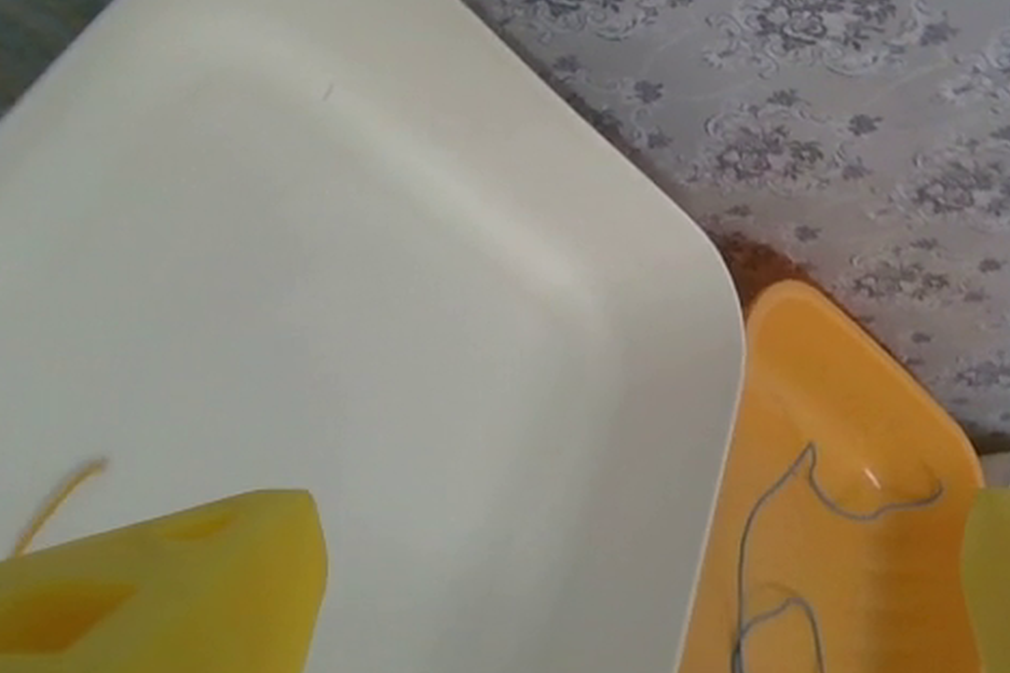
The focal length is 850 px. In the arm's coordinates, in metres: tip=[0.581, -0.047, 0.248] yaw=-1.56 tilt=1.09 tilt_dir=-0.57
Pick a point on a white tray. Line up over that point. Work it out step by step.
White tray: pixel (290, 238)
Where the gripper would land: (69, 553)
Offset right in the image ≈ 0.045 m
Offset up in the image ≈ 0.108 m
Image right, in the arm's axes = (cos(yaw), sin(yaw)) = (cos(-1.56), sin(-1.56)) = (0.011, -1.000)
Image up, in the arm's axes = (-sin(yaw), cos(yaw)) = (1.000, 0.011)
Move = offset right × image right + offset up × image up = 0.045 × (0.011, -1.000) + 0.108 × (1.000, 0.011) = (0.108, -0.044) m
New position = tip + move = (0.581, -0.047) + (0.108, -0.044) = (0.689, -0.091) m
Length of the move = √(0.108² + (-0.044)²) = 0.117 m
Lined up already (within 0.02 m)? 0.117 ≥ 0.02, so no
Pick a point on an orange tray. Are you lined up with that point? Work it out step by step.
Orange tray: pixel (827, 615)
Where the gripper would land: (69, 553)
Offset right in the image ≈ 0.379 m
Offset up in the image ≈ -0.026 m
Image right, in the arm's axes = (cos(yaw), sin(yaw)) = (cos(-1.56), sin(-1.56)) = (0.011, -1.000)
Image up, in the arm's axes = (-sin(yaw), cos(yaw)) = (1.000, 0.011)
Move = offset right × image right + offset up × image up = 0.379 × (0.011, -1.000) + (-0.026) × (1.000, 0.011) = (-0.022, -0.379) m
New position = tip + move = (0.581, -0.047) + (-0.022, -0.379) = (0.559, -0.426) m
Length of the move = √((-0.022)² + (-0.379)²) = 0.380 m
Lined up (within 0.02 m)? 0.380 ≥ 0.02, so no
